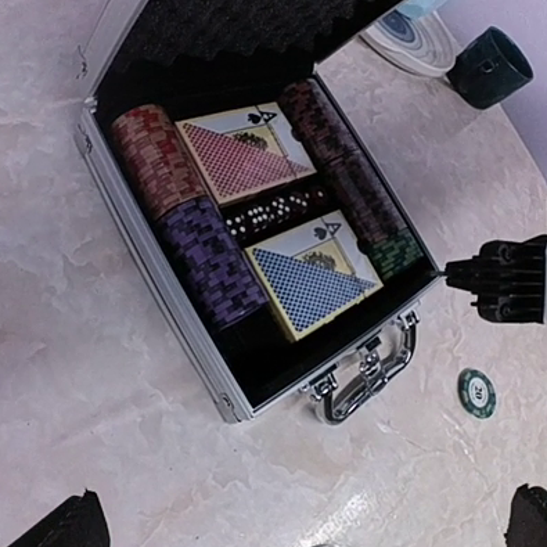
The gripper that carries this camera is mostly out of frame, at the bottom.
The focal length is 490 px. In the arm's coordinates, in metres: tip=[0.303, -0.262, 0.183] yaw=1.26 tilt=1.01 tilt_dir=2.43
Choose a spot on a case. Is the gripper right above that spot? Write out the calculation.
Case: pixel (204, 32)
Going straight down, the gripper lands at: (128, 504)
Offset right in the picture ≈ -0.010 m (as if seen from straight overhead; perspective puts the point's pixel right of the landing spot)
Offset up in the picture ≈ 0.263 m
Picture right, in the arm's axes = (cos(yaw), sin(yaw)) = (cos(1.26), sin(1.26)) = (0.306, 0.952)
Picture up, in the arm's axes = (-sin(yaw), cos(yaw)) = (-0.952, 0.306)
Move = offset right * picture right + offset up * picture up = -0.010 * (0.306, 0.952) + 0.263 * (-0.952, 0.306) = (-0.253, 0.071) m
New position = tip + move = (0.303, -0.262) + (-0.253, 0.071) = (0.050, -0.191) m
Length of the move = sqrt((-0.253)^2 + 0.071^2) = 0.263 m
Lined up (within 0.02 m)? 0.263 >= 0.02, so no
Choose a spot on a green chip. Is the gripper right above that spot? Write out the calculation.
Green chip: pixel (474, 387)
Going straight down, the gripper lands at: (128, 504)
Offset right in the picture ≈ 0.277 m
Offset up in the picture ≈ 0.092 m
Picture right, in the arm's axes = (cos(yaw), sin(yaw)) = (cos(1.26), sin(1.26)) = (0.306, 0.952)
Picture up, in the arm's axes = (-sin(yaw), cos(yaw)) = (-0.952, 0.306)
Move = offset right * picture right + offset up * picture up = 0.277 * (0.306, 0.952) + 0.092 * (-0.952, 0.306) = (-0.003, 0.292) m
New position = tip + move = (0.303, -0.262) + (-0.003, 0.292) = (0.300, 0.030) m
Length of the move = sqrt((-0.003)^2 + 0.292^2) = 0.292 m
Lined up (within 0.02 m)? 0.292 >= 0.02, so no
